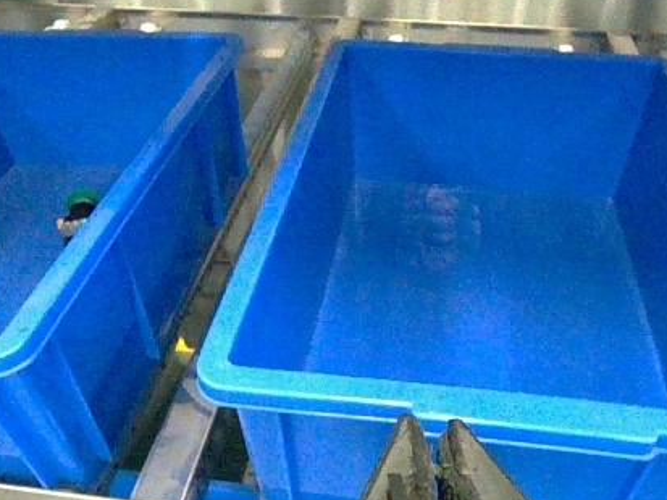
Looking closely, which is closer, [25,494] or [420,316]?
[25,494]

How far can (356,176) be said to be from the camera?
2.657ft

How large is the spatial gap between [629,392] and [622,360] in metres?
0.038

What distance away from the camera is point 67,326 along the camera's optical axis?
1.320ft

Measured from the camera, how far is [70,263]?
0.405 m

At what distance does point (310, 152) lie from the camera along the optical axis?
0.560 meters

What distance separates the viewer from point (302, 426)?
1.168ft

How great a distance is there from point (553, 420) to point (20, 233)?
0.629 m

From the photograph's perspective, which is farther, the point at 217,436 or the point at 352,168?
the point at 352,168

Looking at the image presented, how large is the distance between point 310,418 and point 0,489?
24.0 cm

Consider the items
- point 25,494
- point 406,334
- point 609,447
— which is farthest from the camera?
point 406,334

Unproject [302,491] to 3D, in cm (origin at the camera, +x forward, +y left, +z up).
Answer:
(40.5, 2.0, -15.5)

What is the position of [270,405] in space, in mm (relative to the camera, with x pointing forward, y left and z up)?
(328, 32, -80)

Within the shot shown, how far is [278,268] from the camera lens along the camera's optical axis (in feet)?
1.515

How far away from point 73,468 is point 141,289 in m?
0.140

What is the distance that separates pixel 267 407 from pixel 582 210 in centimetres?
54.8

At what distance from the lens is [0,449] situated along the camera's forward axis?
0.428 m

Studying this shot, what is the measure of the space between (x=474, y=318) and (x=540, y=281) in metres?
0.092

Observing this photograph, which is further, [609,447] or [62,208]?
[62,208]

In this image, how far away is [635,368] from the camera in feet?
1.795

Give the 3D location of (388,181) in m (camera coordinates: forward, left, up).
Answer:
(0.808, -0.069, 0.084)

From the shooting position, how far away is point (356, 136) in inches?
30.78

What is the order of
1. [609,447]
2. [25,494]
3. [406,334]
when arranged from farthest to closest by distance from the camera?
1. [406,334]
2. [25,494]
3. [609,447]
